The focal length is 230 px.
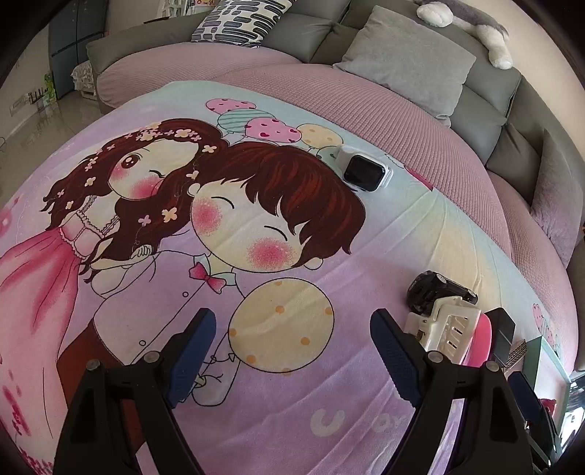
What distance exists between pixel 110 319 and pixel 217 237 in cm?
9.5

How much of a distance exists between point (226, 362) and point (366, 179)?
193 mm

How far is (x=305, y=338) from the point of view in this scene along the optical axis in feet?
0.432

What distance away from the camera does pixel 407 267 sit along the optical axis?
17.2 cm

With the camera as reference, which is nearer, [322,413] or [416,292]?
[322,413]

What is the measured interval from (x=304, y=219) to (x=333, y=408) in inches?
5.34

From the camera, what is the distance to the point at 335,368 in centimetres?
12.5

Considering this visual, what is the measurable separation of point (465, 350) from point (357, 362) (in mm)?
78

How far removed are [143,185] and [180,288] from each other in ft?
0.329

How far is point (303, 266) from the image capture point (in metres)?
0.153

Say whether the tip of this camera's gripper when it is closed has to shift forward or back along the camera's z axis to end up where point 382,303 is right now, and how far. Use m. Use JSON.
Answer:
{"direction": "forward", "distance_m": 0.021}

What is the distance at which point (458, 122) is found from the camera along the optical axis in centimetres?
51.7

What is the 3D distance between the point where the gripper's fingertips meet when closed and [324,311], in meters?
0.025

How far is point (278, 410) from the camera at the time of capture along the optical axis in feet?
0.347

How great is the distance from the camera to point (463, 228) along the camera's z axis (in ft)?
0.744

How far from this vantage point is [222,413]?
0.322 feet

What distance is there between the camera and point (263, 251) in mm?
153

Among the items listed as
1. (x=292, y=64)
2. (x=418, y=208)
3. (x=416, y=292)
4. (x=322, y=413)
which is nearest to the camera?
(x=322, y=413)

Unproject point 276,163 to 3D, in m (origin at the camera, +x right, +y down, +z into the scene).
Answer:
(-0.013, -0.080, 0.194)

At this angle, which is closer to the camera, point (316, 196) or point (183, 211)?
point (183, 211)

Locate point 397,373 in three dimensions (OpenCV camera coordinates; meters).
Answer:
(0.044, 0.051, 0.076)

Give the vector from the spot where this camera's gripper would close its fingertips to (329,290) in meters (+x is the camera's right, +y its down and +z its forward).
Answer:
(0.026, -0.009, 0.018)

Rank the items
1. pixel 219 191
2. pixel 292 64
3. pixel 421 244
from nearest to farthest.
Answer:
pixel 219 191, pixel 421 244, pixel 292 64

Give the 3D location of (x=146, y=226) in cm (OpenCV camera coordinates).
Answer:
(-10.8, -1.9, 14.2)

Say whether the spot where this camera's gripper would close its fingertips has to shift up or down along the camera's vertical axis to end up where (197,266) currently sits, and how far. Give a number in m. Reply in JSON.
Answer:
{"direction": "up", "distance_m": 0.025}

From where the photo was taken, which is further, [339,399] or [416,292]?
[416,292]

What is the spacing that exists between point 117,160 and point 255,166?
0.144 metres
